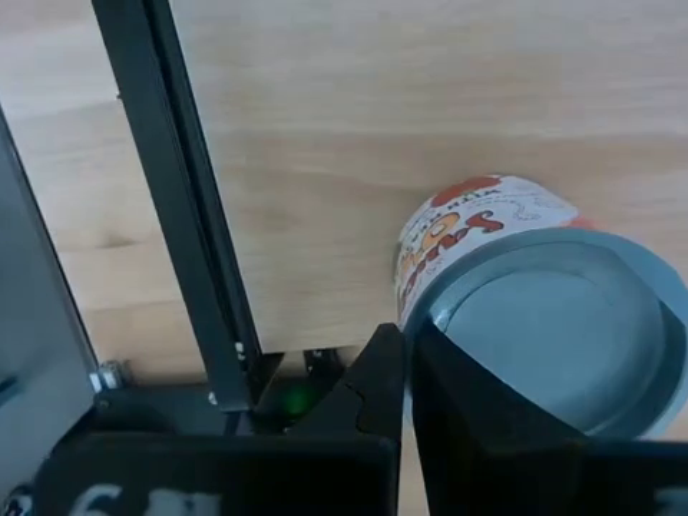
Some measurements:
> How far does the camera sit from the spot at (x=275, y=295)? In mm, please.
166
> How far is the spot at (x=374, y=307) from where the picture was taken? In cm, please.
16.2
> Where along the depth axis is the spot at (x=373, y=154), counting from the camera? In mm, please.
145
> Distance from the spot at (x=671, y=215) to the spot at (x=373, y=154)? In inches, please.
3.7
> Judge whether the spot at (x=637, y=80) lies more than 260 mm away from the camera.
No
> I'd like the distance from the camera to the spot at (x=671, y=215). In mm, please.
138
